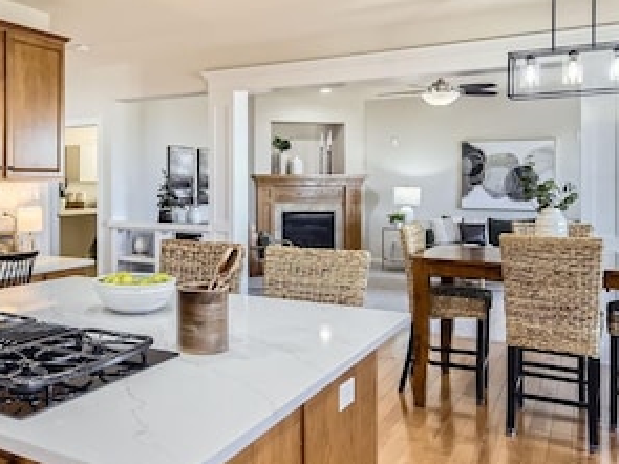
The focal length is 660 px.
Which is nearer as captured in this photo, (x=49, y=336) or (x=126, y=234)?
(x=49, y=336)

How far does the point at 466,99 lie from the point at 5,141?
802 cm

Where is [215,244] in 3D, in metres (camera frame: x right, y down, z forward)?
(-0.46, 0.06, 3.10)

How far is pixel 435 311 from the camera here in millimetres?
4376

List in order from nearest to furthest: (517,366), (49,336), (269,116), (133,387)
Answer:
(133,387) → (49,336) → (517,366) → (269,116)

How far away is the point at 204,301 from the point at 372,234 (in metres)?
9.39

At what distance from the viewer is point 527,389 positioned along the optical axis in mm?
4688

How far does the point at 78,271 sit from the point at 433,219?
7.19 metres

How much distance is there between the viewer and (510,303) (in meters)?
3.82

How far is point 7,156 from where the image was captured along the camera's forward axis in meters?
3.95

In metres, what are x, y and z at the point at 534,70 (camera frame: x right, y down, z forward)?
(1.22, -0.92, 3.96)

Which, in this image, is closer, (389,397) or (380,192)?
(389,397)

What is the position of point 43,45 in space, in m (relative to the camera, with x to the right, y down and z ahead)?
(-1.83, -1.29, 4.23)

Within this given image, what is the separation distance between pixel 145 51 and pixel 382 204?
5656mm

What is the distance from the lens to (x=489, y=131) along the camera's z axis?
34.5ft

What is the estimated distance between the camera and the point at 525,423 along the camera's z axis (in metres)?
4.06

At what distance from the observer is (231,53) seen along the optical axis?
5895 mm

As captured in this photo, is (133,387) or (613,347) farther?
(613,347)

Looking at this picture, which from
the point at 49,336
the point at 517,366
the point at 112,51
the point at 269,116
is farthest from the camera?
the point at 269,116

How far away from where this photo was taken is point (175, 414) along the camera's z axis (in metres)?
1.25

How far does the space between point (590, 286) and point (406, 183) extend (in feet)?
23.8

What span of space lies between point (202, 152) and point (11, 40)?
5.12 metres

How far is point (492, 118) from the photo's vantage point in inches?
413
